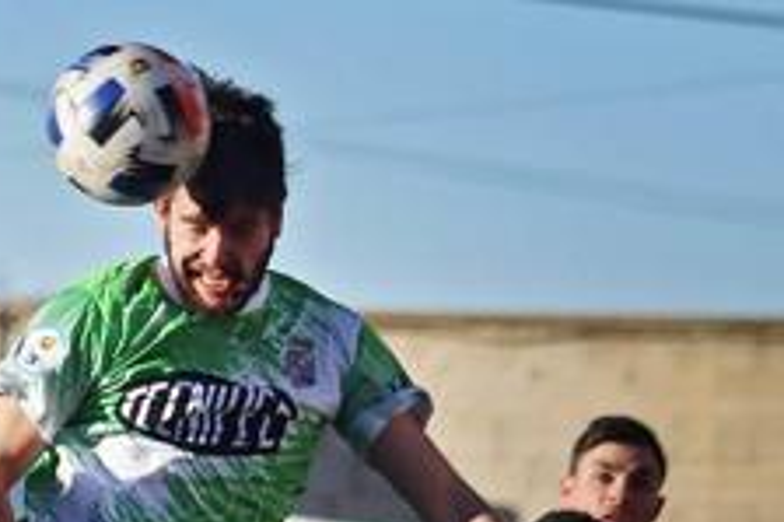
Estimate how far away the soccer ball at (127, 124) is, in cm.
1467.2
